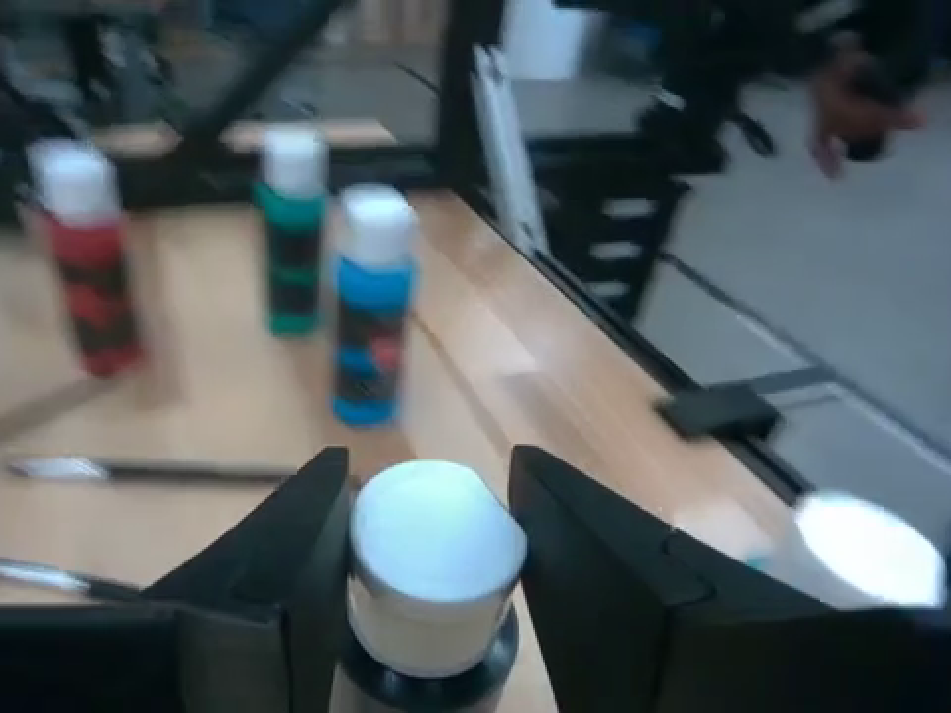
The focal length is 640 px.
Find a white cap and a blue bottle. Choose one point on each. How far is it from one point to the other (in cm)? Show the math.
White cap: pixel (436, 533), depth ≈ 9.5 cm
Blue bottle: pixel (383, 226), depth ≈ 24.0 cm
Gap in the image plane ≈ 7.7 cm
Depth gap = 24.0 − 9.5 = 14.5 cm
Straight-line distance = √(gap in the image plane² + depth gap²) = √(7.7² + 14.5²) = 16.4 cm
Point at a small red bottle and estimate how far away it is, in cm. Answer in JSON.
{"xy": [74, 175], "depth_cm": 25.8}
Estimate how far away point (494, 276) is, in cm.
41.2
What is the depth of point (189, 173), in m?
0.449
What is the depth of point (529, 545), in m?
0.092
